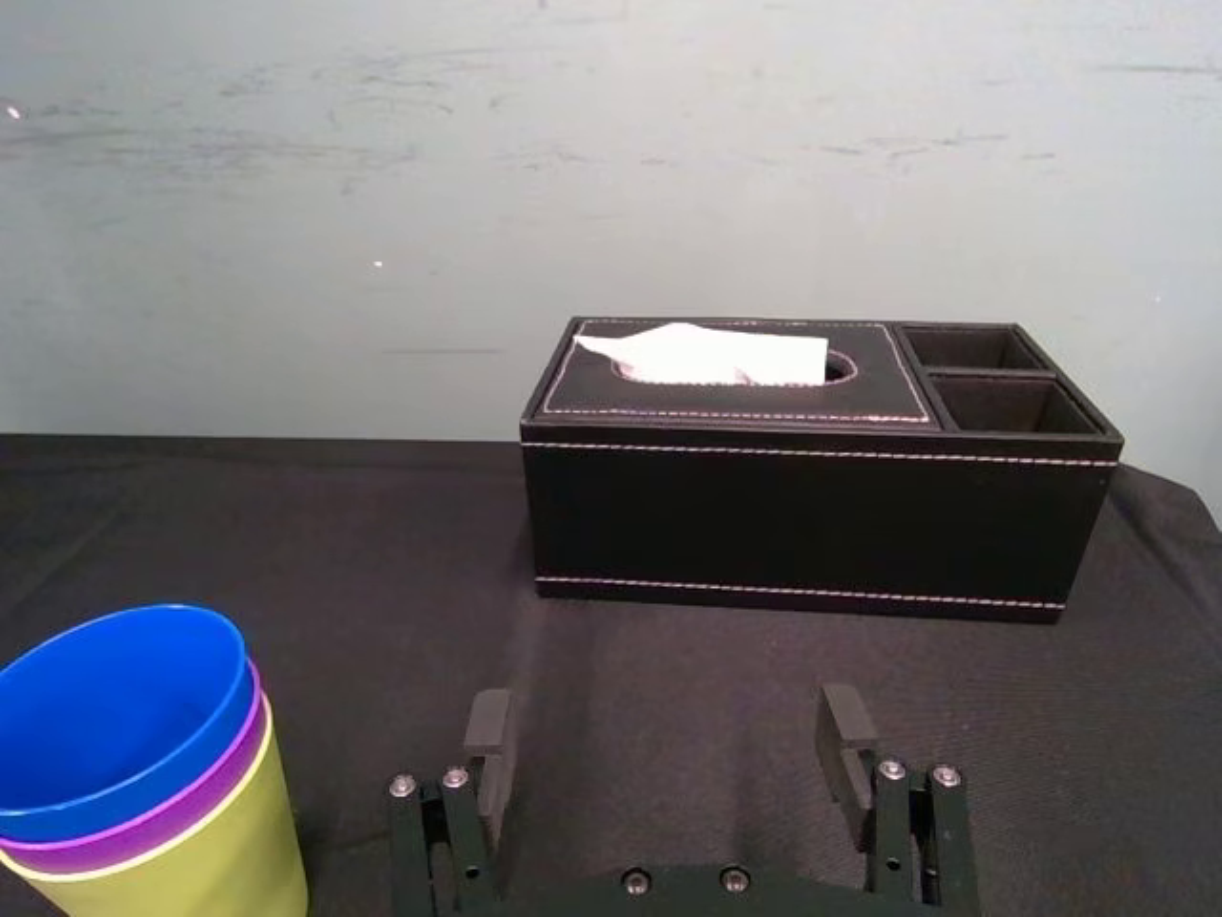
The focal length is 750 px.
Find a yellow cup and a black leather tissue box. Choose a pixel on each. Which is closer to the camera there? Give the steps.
Yellow cup: pixel (235, 864), depth: about 18.9 cm
Black leather tissue box: pixel (930, 482), depth: about 30.3 cm
Depths: 18.9 < 30.3
Answer: yellow cup
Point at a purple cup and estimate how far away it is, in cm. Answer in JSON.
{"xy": [83, 854], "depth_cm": 16.1}
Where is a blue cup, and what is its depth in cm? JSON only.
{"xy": [125, 705], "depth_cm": 20.7}
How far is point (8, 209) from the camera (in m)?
0.72
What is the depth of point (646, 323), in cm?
39.6
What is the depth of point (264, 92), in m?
0.64
